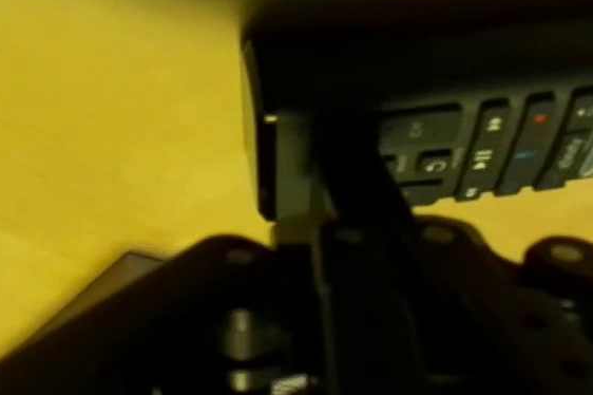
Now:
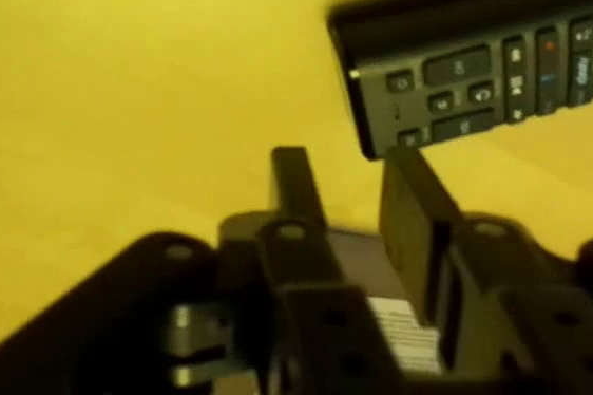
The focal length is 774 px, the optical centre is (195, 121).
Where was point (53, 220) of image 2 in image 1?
out of view
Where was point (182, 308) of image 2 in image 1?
on the gripper
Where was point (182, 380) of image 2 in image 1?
on the gripper
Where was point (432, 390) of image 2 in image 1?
on the gripper
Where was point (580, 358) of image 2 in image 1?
on the gripper
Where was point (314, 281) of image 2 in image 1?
on the gripper
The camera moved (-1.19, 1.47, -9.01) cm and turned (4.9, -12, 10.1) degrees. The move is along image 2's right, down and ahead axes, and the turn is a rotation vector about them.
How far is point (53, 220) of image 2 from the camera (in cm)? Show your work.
Match in image 1: out of view, so can't triangulate
Depth ≈ 31.1 cm
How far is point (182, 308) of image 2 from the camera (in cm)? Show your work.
Match in image 1: it moves with the camera, so can't triangulate
Depth ≈ 11.1 cm
